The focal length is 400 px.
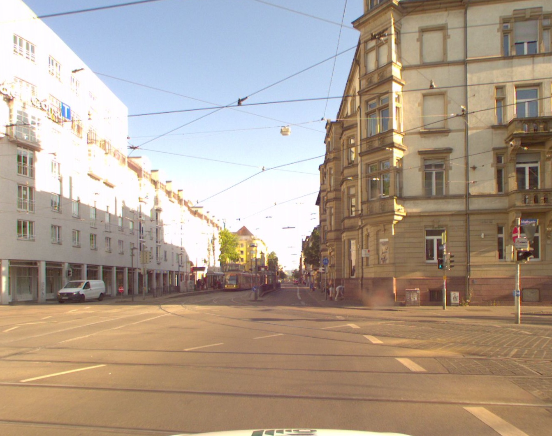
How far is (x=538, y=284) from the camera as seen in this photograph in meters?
22.0

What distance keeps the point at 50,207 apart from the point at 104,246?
964 cm

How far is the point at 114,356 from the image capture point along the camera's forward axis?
7.87 meters

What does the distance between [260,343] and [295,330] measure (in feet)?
7.80

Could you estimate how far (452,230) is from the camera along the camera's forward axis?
23465 mm

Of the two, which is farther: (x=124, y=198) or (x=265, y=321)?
(x=124, y=198)

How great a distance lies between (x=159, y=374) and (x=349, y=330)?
6.93 metres

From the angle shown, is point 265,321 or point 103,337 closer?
point 103,337

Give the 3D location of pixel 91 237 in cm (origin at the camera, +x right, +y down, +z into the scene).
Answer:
(-1889, 215, 4093)

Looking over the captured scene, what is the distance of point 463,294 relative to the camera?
22.8 metres

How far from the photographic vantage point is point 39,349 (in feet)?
29.0

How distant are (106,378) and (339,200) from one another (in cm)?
3473

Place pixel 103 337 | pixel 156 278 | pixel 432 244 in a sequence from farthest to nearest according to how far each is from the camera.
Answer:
pixel 156 278 → pixel 432 244 → pixel 103 337

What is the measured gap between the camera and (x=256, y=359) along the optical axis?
7.43 metres

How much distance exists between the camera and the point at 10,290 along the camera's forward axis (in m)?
33.1

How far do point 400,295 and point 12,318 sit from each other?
64.9 feet

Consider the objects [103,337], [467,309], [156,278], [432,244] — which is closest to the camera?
[103,337]

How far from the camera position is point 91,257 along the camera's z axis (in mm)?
40547

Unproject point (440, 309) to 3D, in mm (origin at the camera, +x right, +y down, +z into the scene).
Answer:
(8943, 4910, 21154)

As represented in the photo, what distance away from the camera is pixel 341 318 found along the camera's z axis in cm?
1559

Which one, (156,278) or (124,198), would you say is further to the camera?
(156,278)

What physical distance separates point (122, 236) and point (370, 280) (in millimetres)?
33367

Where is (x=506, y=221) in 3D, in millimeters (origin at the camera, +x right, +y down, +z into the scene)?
(13134, 283, 22935)
